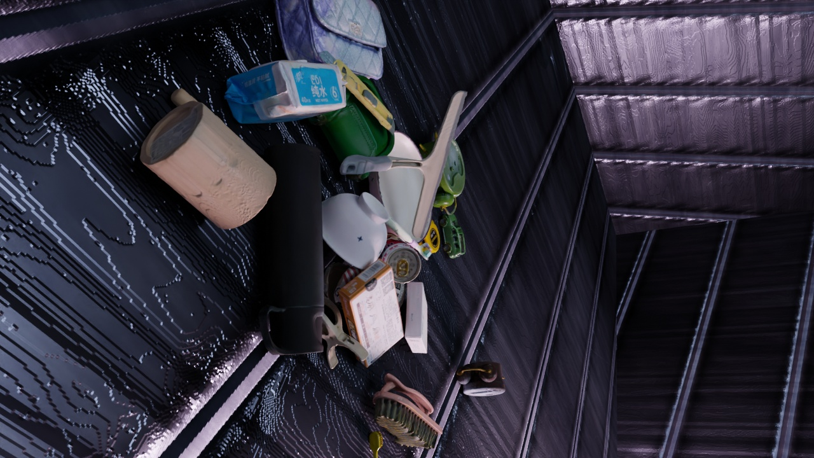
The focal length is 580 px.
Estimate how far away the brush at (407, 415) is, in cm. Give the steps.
Opposite edges: (374, 394), (439, 437)
Physical size across the view ≈ 11.7 cm
Apparent size = √((439 − 374)² + (437 − 394)²) = 78 px
Distance = focal length × physical size ÷ apparent size = 580 × 11.7 ÷ 78 = 87.0 cm
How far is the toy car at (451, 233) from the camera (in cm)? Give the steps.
Opposite edges: (449, 213), (456, 257)
Physical size across the view ≈ 9.0 cm
Apparent size = √((456 − 449)² + (257 − 213)²) = 45 px
Distance = focal length × physical size ÷ apparent size = 580 × 9.0 ÷ 45 = 116.0 cm
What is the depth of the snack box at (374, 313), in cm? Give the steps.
Opposite edges: (380, 260), (367, 366)
Physical size across the view ≈ 14.5 cm
Apparent size = √((380 − 367)² + (366 − 260)²) = 107 px
Distance = focal length × physical size ÷ apparent size = 580 × 14.5 ÷ 107 = 78.6 cm
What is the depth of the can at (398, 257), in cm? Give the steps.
Opposite edges: (388, 239), (415, 279)
Physical size across the view ≈ 7.0 cm
Apparent size = √((415 − 388)² + (279 − 239)²) = 48 px
Distance = focal length × physical size ÷ apparent size = 580 × 7.0 ÷ 48 = 84.6 cm
